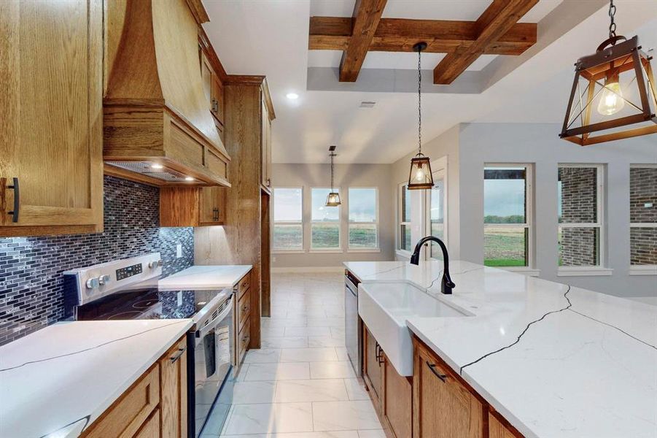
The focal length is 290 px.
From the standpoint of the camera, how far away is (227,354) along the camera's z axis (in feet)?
6.63

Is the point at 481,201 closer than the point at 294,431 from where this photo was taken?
No

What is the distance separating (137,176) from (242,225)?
1.22m

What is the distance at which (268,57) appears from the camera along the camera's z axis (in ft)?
8.11

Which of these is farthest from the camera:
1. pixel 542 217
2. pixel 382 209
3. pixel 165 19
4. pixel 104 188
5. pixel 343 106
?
pixel 382 209

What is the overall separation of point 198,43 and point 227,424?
2.65m

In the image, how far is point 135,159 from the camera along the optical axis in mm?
1223

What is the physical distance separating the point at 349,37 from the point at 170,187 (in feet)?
6.27

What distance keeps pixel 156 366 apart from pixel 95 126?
3.12ft

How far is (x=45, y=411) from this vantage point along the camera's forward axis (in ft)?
2.48

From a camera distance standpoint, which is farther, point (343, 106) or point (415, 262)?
point (343, 106)

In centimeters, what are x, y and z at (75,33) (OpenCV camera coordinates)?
(-89, -65, 102)

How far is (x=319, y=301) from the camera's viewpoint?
489 centimetres

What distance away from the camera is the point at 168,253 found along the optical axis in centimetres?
251

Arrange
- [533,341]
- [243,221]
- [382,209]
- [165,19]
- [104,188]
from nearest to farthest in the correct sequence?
[533,341]
[165,19]
[104,188]
[243,221]
[382,209]

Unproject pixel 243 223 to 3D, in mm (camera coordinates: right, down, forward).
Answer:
(-866, 41, 2951)

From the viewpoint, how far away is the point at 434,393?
43.9 inches

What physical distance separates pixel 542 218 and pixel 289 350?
4.00 meters

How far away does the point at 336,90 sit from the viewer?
3.11 m

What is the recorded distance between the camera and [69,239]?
1.45 metres

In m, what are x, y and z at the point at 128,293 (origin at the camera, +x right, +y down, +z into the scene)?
(-1.24, 0.46, 1.81)

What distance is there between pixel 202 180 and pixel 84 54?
1066 millimetres
